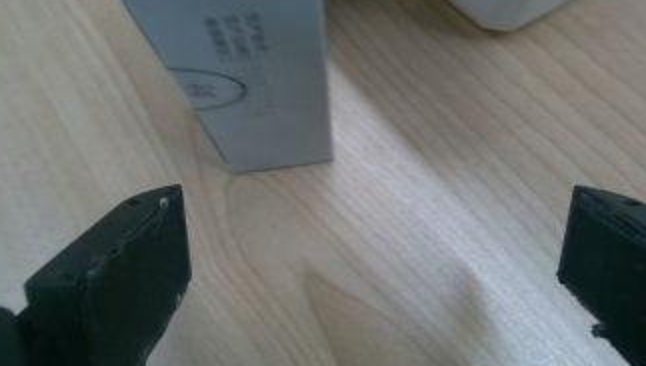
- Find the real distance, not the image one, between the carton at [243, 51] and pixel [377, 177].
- Approximately 7.2 cm.
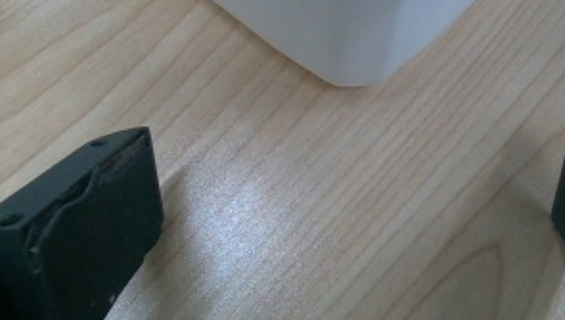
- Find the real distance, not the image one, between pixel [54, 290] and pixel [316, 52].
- Approximately 6.2 cm.
